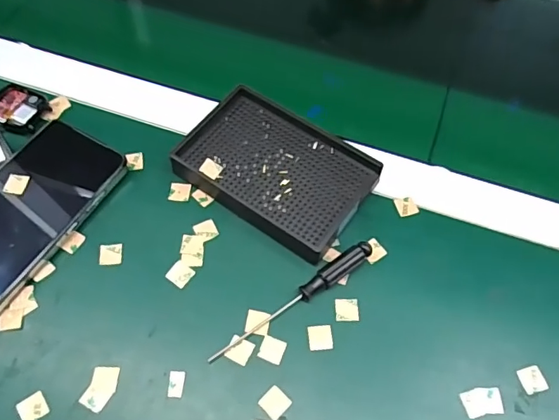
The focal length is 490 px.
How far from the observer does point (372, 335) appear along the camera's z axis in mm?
328

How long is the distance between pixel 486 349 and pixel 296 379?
0.129 meters

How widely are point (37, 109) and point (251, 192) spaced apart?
197 millimetres

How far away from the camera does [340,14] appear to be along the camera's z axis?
1129 mm

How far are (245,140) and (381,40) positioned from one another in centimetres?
87.1

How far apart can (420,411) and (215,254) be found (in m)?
0.171

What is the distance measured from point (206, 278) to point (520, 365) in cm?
21.8

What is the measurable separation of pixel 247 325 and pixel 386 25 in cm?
97.3

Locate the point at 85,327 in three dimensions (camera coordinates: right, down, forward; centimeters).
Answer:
(-12.9, 7.8, 32.6)

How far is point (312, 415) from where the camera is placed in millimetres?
304

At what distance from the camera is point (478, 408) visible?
1.004ft

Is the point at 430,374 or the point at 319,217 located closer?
the point at 430,374

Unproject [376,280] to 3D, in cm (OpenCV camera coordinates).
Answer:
(6.9, 5.0, 34.7)

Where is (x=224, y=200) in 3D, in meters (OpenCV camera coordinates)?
(-0.042, -0.007, 0.374)

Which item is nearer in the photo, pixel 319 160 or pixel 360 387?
pixel 360 387

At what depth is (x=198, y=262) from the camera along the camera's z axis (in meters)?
0.351

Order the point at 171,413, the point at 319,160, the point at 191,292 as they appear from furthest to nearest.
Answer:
the point at 319,160
the point at 191,292
the point at 171,413

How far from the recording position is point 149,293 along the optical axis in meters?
0.338

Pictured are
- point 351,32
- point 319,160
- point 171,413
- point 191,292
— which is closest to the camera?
point 171,413

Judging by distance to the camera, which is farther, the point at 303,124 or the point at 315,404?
the point at 303,124

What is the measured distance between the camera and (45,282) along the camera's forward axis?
0.341 meters

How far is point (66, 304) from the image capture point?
0.334 m

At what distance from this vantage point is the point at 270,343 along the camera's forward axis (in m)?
0.323
